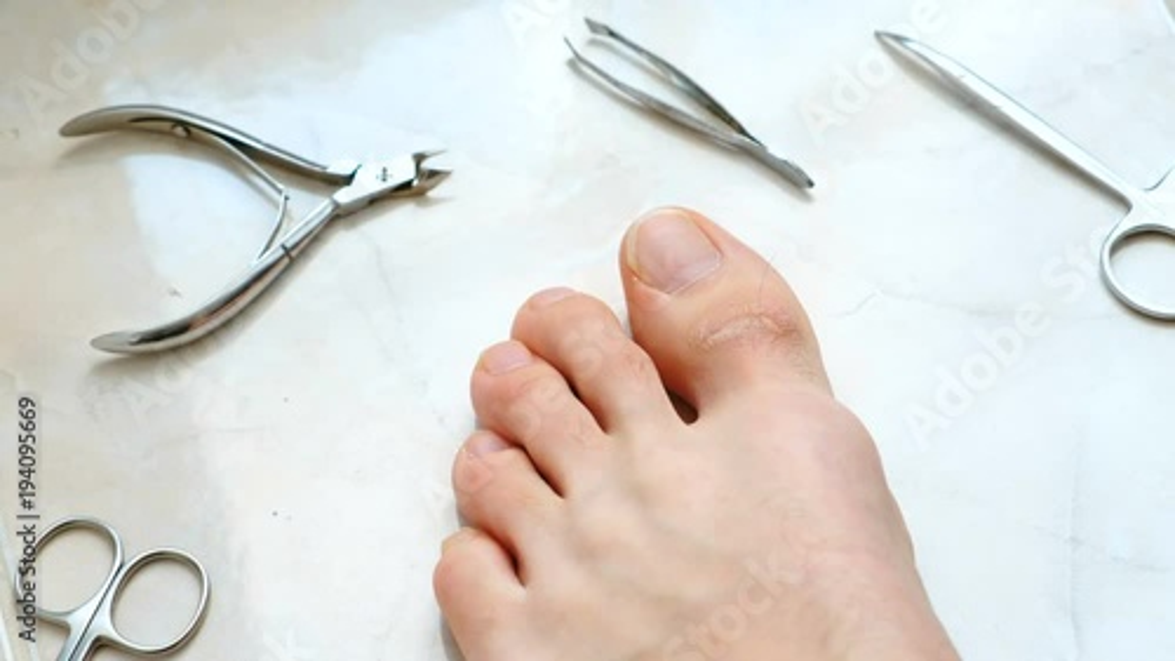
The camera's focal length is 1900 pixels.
The camera is separated from pixel (842,542) by 42.5 centimeters.
The tweezers at (685,118) sit 48.6 centimeters from the camera.
The distance between the lens and the manicure tool at (273,248) is 46.6 centimeters.
The photo places pixel (861,358) at a depth of 46.3 centimeters.
Along the camera's viewing axis, pixel (593,394) is 45.9 centimeters out.
The estimated depth of pixel (363,558) from the camera is 44.0 centimeters.
Taking depth into account, the tweezers at (685,118) and the manicure tool at (273,248) are 10.9 centimeters apart.
